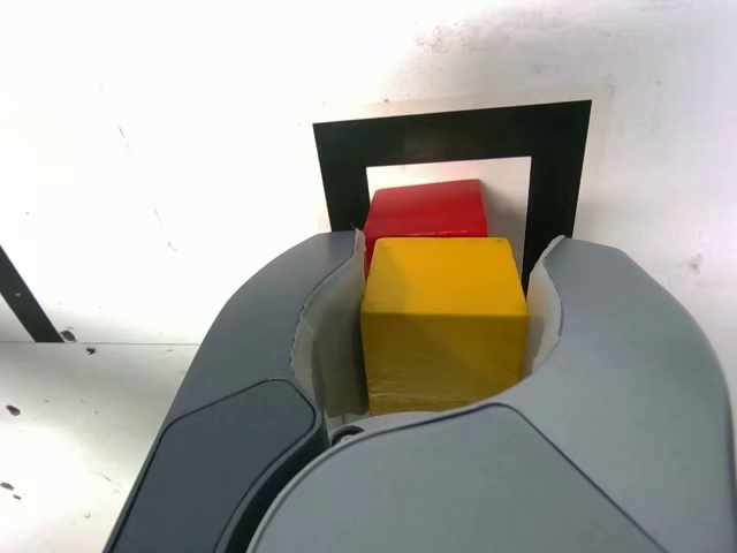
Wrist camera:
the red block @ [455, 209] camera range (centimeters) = 15.1
